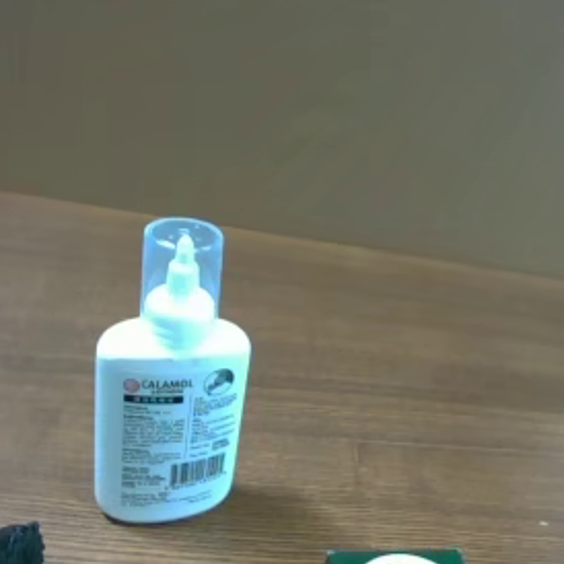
Query: Range to the bottle? [cm]
Result: about 26.2 cm
Query: In the real world, how wide is the bottle? [cm]
Result: about 6.0 cm
